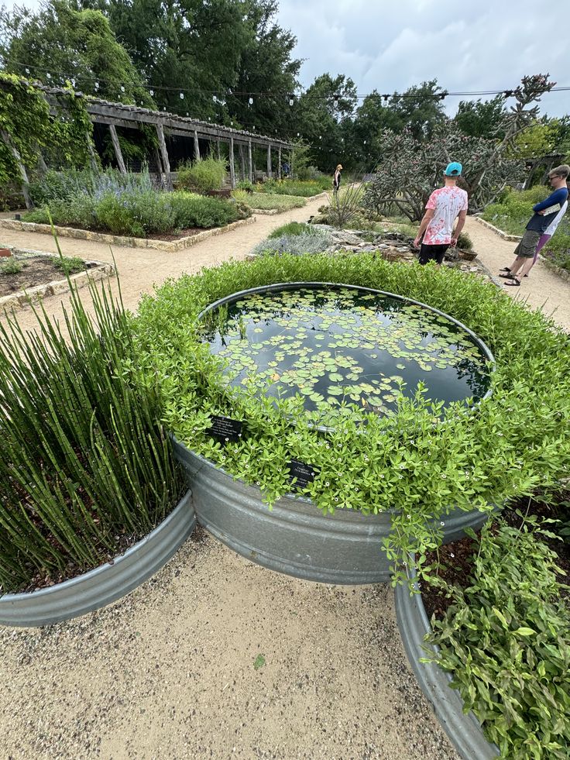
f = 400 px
1. Distance of the person walking in distance at [442, 218] from the lens in metres?
4.52 meters
2. Distance of the galvanized metal planter at [297, 527] from the lens in metres?
2.18 meters
3. Can you tell whether the person walking in distance at [442, 218] is broader than 0.94 meters? Answer yes or no.
No
4. How far is the person walking in distance at [442, 218] away from the galvanized metal planter at [297, 527] in metres?
3.92 meters
